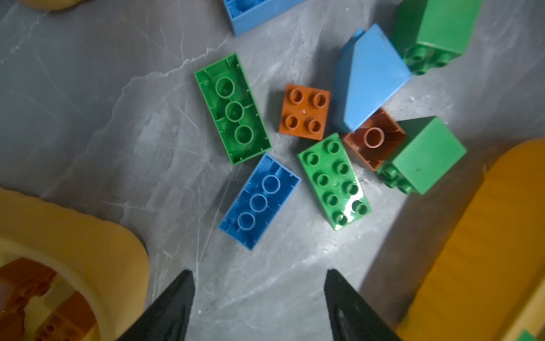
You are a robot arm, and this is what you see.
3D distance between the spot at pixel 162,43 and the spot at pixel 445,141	208 millimeters
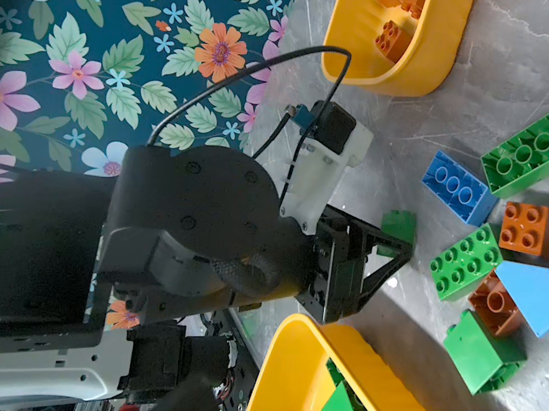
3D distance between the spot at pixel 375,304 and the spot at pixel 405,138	161 millimeters
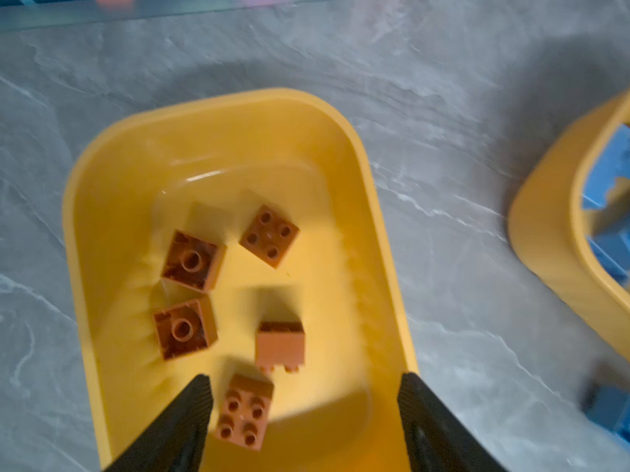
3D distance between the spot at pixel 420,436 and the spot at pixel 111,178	190 millimeters
